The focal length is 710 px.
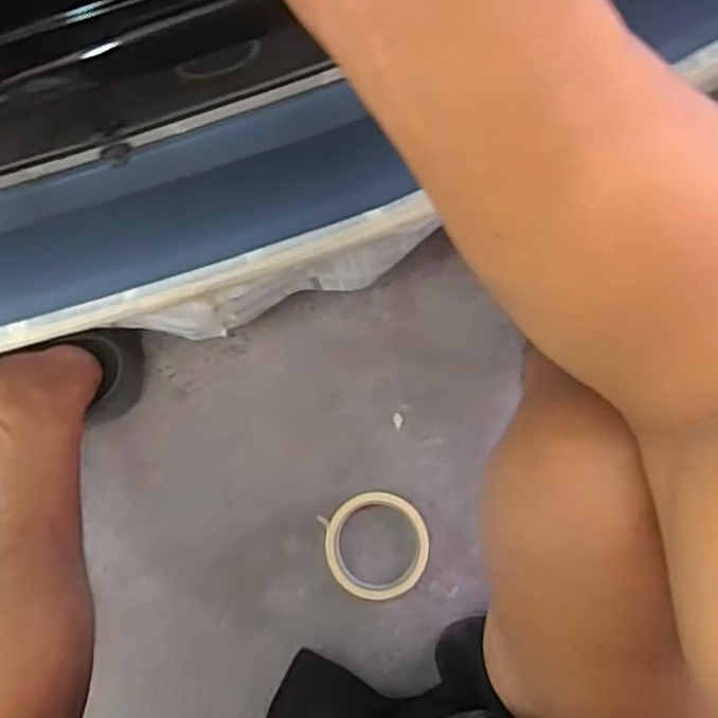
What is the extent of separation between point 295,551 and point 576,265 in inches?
21.89

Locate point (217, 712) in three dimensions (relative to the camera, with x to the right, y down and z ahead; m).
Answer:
(-0.134, 0.334, 0.674)

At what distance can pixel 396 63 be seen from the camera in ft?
0.566

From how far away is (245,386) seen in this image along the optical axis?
28.47 inches

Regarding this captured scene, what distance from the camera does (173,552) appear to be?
714 mm

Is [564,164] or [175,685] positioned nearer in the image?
[564,164]

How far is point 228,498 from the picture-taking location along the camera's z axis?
718 millimetres

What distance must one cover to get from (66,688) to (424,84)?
0.512 meters

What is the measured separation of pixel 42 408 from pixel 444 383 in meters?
0.366

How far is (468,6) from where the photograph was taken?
0.515ft

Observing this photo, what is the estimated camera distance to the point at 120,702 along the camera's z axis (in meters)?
0.680

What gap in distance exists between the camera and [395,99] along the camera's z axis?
185mm

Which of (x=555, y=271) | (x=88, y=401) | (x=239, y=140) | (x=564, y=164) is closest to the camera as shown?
(x=564, y=164)

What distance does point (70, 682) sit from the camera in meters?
0.520

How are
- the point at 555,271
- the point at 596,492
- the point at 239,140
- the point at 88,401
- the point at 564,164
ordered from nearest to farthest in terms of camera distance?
1. the point at 564,164
2. the point at 555,271
3. the point at 596,492
4. the point at 239,140
5. the point at 88,401

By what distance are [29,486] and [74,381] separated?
11.3 cm

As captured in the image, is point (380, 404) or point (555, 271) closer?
point (555, 271)

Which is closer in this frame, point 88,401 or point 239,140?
point 239,140

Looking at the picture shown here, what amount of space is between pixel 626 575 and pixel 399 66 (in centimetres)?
22.2

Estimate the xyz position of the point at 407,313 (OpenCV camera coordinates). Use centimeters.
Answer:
(4.8, -4.5, 71.5)

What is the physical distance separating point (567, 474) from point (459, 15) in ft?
0.667

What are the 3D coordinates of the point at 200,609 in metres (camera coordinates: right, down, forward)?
(-0.156, 0.247, 0.702)

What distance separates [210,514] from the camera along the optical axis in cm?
71.8
